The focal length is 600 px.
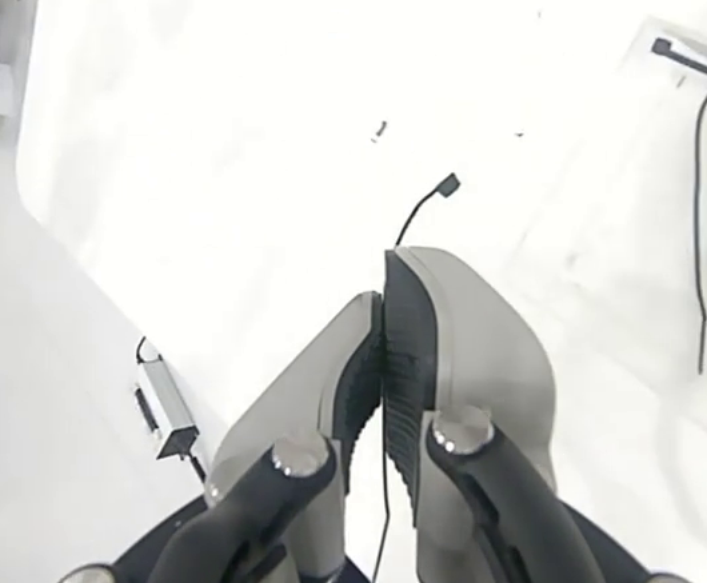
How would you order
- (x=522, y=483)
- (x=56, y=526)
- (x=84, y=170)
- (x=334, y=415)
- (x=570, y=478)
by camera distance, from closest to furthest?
(x=522, y=483) → (x=334, y=415) → (x=570, y=478) → (x=84, y=170) → (x=56, y=526)

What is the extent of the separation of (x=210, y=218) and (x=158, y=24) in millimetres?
153

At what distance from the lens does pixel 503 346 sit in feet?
0.335

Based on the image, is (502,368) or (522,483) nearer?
(522,483)

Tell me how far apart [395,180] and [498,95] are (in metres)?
0.063

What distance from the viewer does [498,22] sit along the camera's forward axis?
242 millimetres

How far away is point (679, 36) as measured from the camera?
7.67 inches

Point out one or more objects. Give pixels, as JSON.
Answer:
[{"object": "thin black zip tie", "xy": [448, 186]}]

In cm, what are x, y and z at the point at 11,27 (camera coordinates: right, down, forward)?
(-139.8, -108.7, 250.6)

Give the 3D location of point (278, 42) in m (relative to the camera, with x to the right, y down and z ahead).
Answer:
(-0.042, -0.141, 0.338)

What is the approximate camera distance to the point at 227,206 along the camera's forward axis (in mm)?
376

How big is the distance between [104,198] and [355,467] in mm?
317

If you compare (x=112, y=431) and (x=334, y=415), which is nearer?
(x=334, y=415)

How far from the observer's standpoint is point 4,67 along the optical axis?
2576 millimetres

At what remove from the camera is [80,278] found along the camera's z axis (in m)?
2.170

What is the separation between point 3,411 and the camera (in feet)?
9.090

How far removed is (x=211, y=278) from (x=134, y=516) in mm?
1833

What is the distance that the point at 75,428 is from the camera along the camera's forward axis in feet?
7.366
